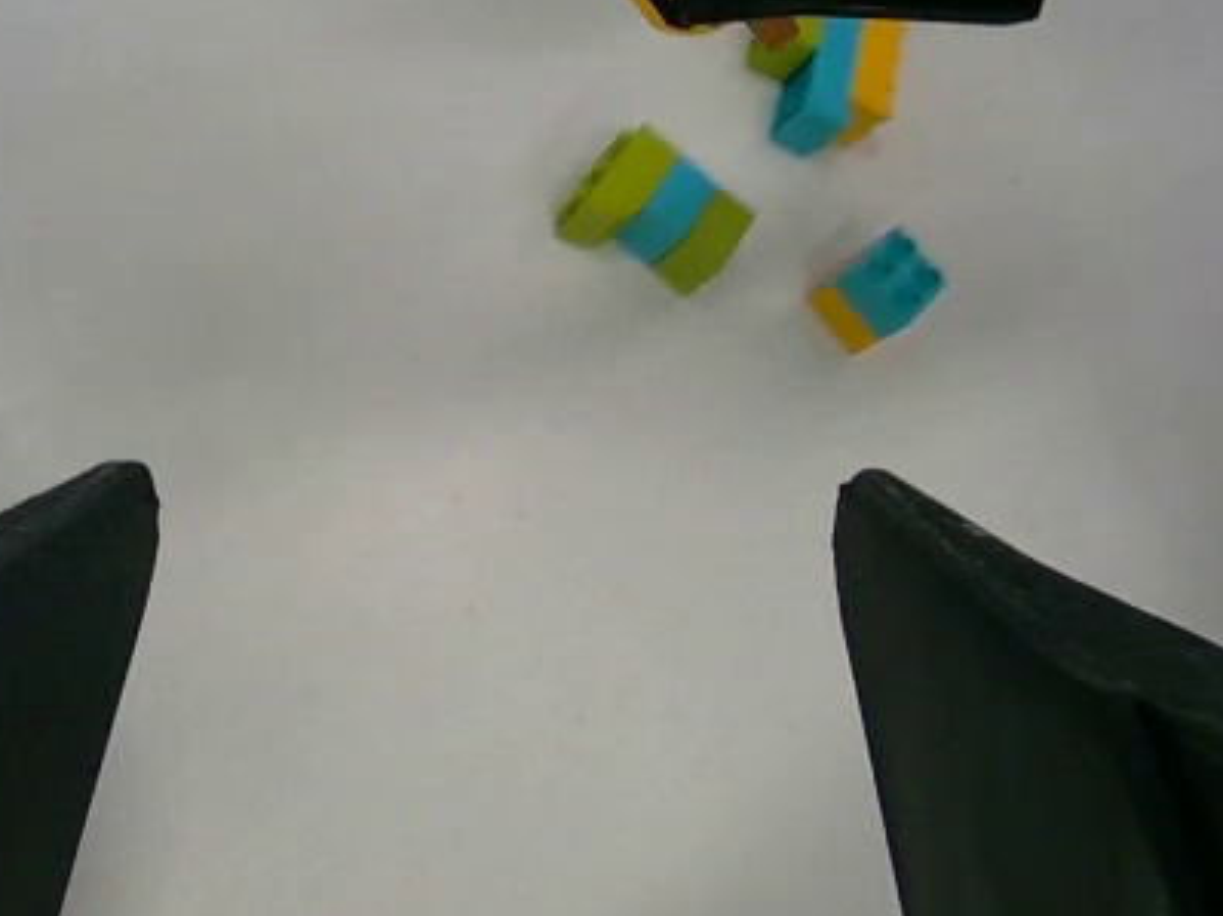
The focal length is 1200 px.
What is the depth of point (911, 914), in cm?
11.9
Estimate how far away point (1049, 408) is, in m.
0.532
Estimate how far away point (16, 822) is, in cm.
11.1
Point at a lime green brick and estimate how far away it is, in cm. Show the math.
Position in the image: (721, 228)
Opposite edges: (671, 288), (742, 203)
Span in the image = sqrt((742 - 671)^2 + (288 - 203)^2) = 111 px
Physical span: about 4.2 cm
Depth = focal length * physical span / span in the image = 1200 * 4.2 / 111 = 45.4 cm
